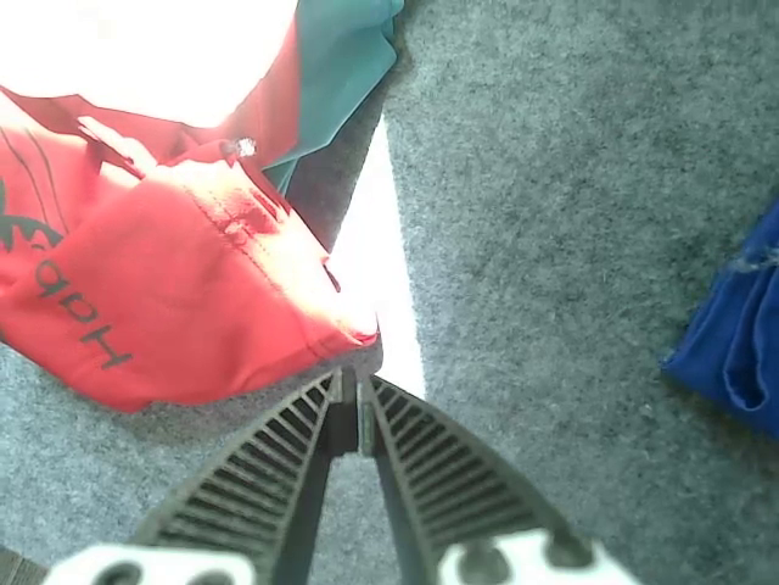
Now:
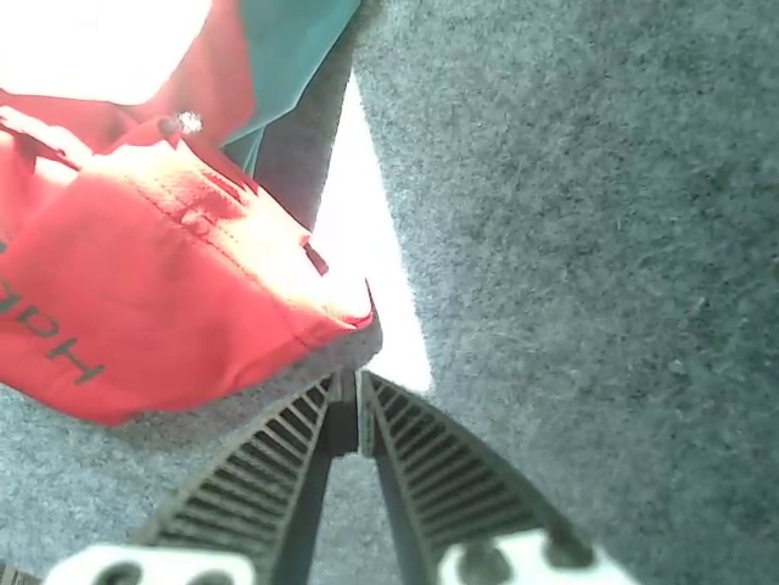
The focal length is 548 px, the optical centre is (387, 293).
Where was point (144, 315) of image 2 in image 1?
[176, 310]
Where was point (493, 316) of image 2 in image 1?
[485, 348]
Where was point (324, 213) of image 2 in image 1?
[342, 239]
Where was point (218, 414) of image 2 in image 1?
[222, 415]
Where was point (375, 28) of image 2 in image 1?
[405, 83]
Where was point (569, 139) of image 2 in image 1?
[566, 198]
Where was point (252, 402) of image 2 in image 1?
[255, 406]
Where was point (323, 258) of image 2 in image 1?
[337, 281]
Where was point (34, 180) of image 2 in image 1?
[99, 182]
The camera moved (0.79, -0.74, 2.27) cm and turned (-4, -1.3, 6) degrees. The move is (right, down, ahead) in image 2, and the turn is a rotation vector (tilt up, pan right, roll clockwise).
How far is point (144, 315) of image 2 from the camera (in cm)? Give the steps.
In image 1: (176, 310)
Lens distortion: small
Without the rotation = (176, 310) rotated by (4, 1.3, -6) degrees = (191, 293)
Disparity in x = 191 - 144 = 47 px
Pixels from centre = 191 - 387 = -196 px
Depth = (focal length × move right - pixels from centre × move ahead) / disparity = (548 × 0.79 - (-196) × 2.27) / 47 = (432.92 - (-444.92)) / 47 = 877.84 / 47 = 18.7 cm
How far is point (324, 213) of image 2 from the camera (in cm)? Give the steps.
In image 1: (342, 239)
Lens distortion: small
Without the rotation = (342, 239) rotated by (4, 1.3, -6) degrees = (347, 205)
Disparity in x = 347 - 324 = 23 px
Pixels from centre = 347 - 387 = -40 px
Depth = (focal length × move right - pixels from centre × move ahead) / disparity = (548 × 0.79 - (-40) × 2.27) / 23 = (432.92 - (-90.8)) / 23 = 523.72 / 23 = 22.8 cm
